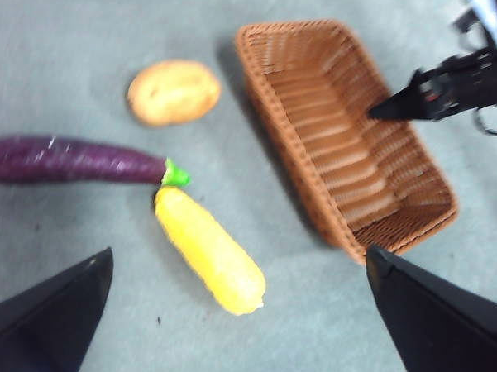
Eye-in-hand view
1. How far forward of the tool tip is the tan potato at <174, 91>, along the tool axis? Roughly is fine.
26 cm along the approach axis.
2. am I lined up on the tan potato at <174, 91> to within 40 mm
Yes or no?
No
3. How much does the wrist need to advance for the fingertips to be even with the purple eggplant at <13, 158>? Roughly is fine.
The purple eggplant at <13, 158>: 16 cm.
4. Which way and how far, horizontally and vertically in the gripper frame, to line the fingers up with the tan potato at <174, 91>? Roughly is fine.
The gripper should go 6 cm left and 3 cm up.
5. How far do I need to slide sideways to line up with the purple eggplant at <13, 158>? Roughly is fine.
About 17 cm left.
